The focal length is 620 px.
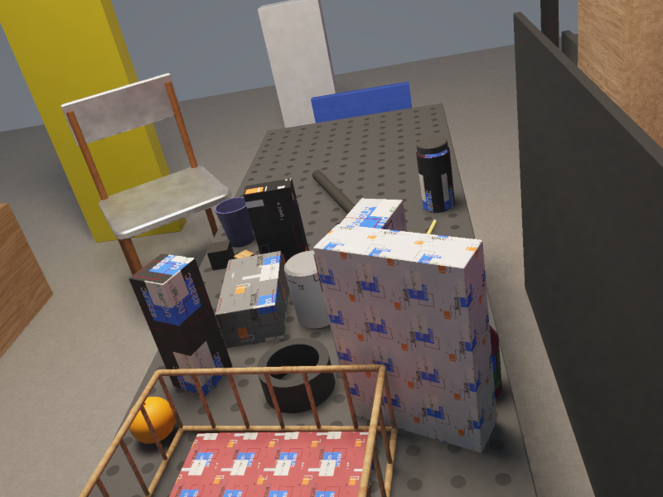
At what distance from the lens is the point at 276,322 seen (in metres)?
0.982

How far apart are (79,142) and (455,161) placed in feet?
4.997

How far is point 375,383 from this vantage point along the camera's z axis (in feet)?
2.508

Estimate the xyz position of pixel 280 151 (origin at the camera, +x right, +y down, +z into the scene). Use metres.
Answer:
(-0.147, -0.280, 1.778)

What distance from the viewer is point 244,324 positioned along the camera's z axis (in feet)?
3.223

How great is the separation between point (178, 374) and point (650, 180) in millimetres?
680

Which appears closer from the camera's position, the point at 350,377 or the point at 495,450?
the point at 495,450

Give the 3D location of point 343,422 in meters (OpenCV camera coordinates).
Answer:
(0.016, 0.230, 0.815)

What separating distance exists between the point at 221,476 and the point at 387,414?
0.218 metres

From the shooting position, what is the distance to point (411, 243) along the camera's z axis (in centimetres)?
66.3

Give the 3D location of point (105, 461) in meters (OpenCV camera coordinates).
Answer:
(-0.249, 0.235, 0.680)

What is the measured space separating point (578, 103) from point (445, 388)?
71.4 centimetres

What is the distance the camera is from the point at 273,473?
742 mm

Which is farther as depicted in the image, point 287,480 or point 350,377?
point 350,377

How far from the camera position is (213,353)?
917 mm

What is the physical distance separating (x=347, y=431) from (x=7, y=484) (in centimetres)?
151.4

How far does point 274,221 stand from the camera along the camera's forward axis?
112.9 centimetres

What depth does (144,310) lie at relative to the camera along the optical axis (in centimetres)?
87.2

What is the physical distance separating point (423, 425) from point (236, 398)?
24.0 cm

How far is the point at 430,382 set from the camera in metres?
0.712
